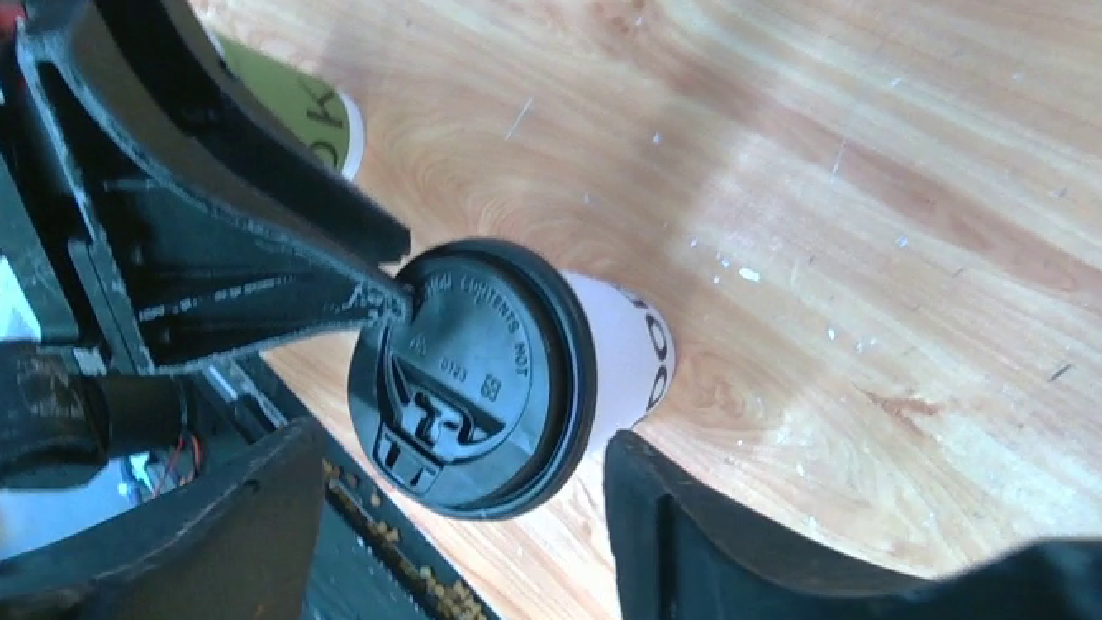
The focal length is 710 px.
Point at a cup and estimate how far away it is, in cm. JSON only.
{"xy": [499, 386], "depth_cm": 21.2}
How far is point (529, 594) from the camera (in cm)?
35.3
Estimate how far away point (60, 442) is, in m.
0.396
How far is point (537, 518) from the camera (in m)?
0.348
